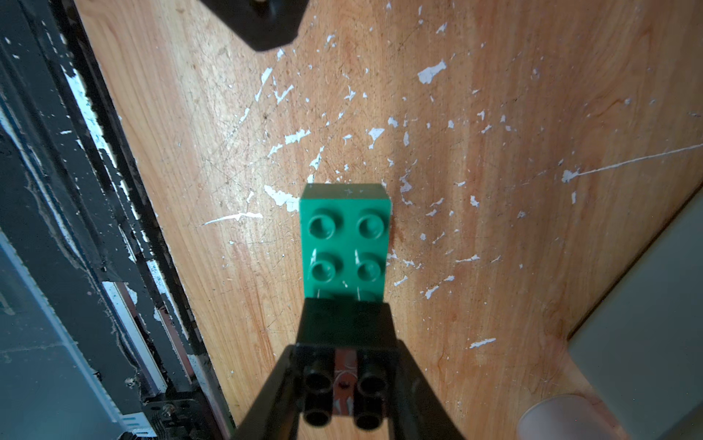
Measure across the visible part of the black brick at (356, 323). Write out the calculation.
True size ~ 3.3 cm
Edges: (300, 321), (393, 325)
Size in the image = sqrt((393 - 300)**2 + (325 - 321)**2) = 93 px
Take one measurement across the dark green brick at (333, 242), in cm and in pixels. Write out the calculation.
True size ~ 3.4 cm
Edges: (301, 242), (388, 242)
Size in the image = 388 - 301 = 87 px
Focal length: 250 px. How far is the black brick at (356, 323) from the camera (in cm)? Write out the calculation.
Distance from the camera = focal length * true size / size in the image = 250 * 3.3 / 93 = 8.9 cm
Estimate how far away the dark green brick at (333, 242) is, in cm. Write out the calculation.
Distance from the camera = focal length * true size / size in the image = 250 * 3.4 / 87 = 9.8 cm
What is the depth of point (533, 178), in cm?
20.4
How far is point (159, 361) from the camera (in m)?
0.270
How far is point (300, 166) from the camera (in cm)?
19.6
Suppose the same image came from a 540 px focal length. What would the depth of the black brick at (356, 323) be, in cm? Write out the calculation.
Distance from the camera = focal length * true size / size in the image = 540 * 3.3 / 93 = 19.2 cm
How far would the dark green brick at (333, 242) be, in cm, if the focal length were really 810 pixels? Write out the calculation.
Distance from the camera = focal length * true size / size in the image = 810 * 3.4 / 87 = 31.7 cm
